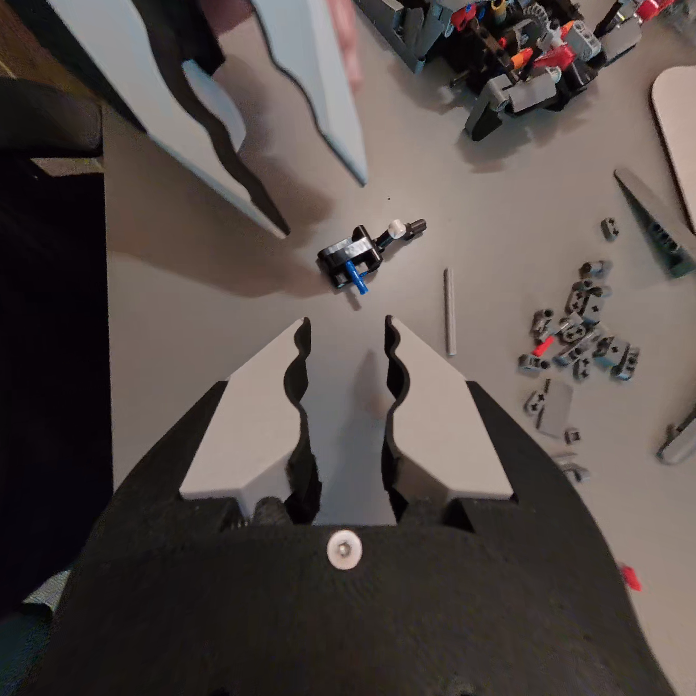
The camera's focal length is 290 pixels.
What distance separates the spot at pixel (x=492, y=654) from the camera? 0.039 meters
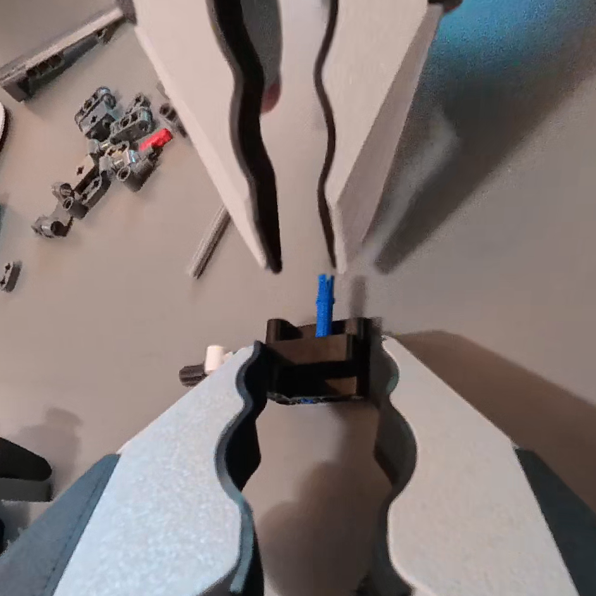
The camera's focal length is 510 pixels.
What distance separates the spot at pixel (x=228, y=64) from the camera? 0.130 meters
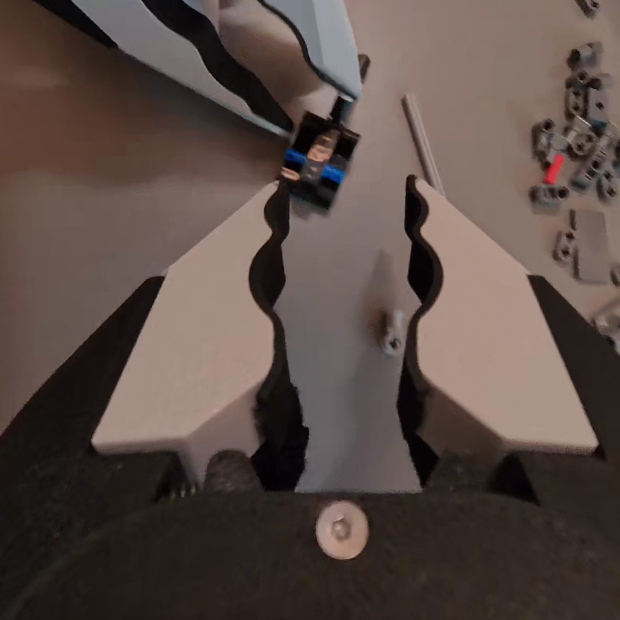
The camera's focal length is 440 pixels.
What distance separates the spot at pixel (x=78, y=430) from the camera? 0.071 meters
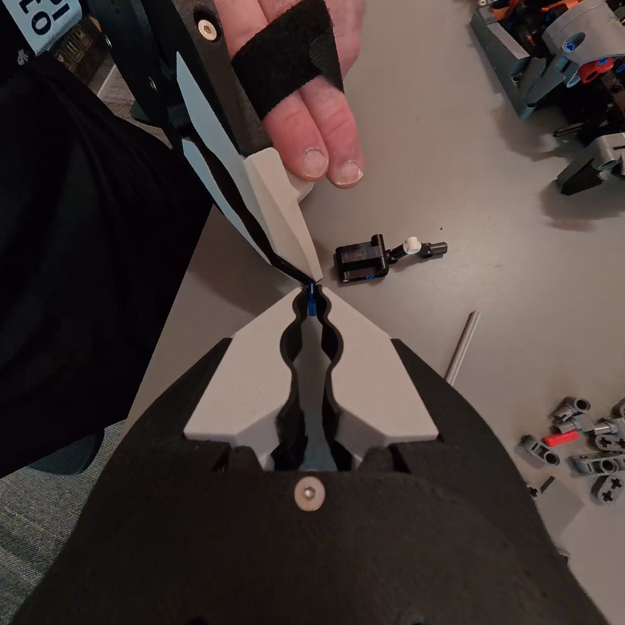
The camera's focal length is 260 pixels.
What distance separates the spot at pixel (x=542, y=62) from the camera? 0.160 meters
